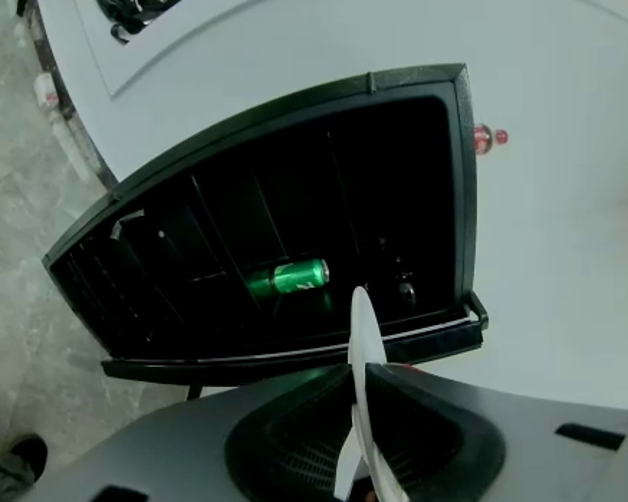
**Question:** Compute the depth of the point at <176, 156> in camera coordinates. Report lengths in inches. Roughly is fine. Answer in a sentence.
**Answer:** The estimated depth of the point at <176, 156> from the camera is 11 in.

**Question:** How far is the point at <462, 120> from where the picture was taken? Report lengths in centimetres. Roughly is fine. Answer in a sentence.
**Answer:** The depth of the point at <462, 120> is 19 cm.

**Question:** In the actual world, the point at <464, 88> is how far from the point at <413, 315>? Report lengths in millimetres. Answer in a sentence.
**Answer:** The segment joining the point at <464, 88> and the point at <413, 315> has a length of 334 mm.

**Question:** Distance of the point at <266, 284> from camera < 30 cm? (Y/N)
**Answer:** N

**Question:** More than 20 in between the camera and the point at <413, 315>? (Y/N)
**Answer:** N

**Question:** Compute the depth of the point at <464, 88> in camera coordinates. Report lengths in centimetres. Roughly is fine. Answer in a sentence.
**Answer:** The estimated depth of the point at <464, 88> from the camera is 17 cm.

